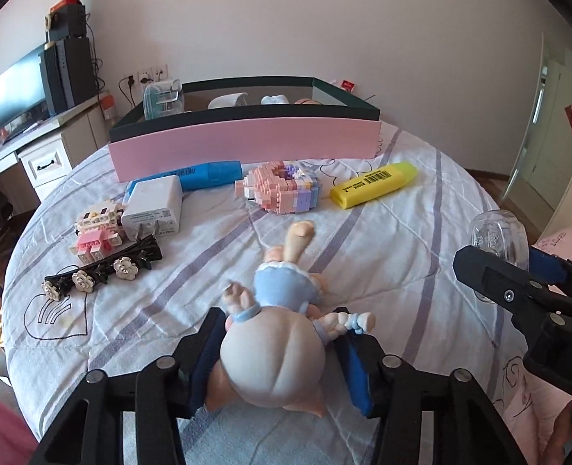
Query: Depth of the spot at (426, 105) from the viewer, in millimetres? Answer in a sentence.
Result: The range from the camera to the spot at (426, 105) is 1515 mm.
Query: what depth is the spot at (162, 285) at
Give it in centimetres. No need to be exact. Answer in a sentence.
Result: From the lens, the spot at (162, 285) is about 13 cm away.
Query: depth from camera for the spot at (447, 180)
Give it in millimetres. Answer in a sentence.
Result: The spot at (447, 180) sits 246 mm from the camera.
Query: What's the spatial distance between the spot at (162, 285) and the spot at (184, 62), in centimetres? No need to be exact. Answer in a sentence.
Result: Measured in 3D, the distance from the spot at (162, 285) to the spot at (184, 62) is 141 cm.
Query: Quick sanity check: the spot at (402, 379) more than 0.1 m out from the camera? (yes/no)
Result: no
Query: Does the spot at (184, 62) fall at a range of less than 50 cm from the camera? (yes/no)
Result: no
